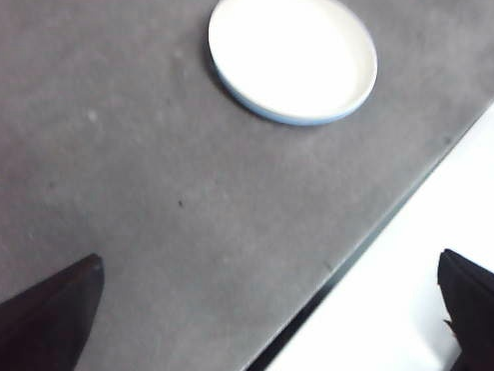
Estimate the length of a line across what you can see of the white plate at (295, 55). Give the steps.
Real size ~ 20.7 cm
Edges: (212, 14), (369, 92)
Size in the image = sqrt((369 - 212)**2 + (92 - 14)**2) = 175 px
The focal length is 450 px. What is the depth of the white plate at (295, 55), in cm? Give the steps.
Distance = focal length * real size / size in the image = 450 * 20.7 / 175 = 53.2 cm
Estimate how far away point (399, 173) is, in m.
0.512
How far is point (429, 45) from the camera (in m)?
0.614
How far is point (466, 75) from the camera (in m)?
0.598
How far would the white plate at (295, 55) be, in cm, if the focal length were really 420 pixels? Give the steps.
Distance = focal length * real size / size in the image = 420 * 20.7 / 175 = 49.7 cm
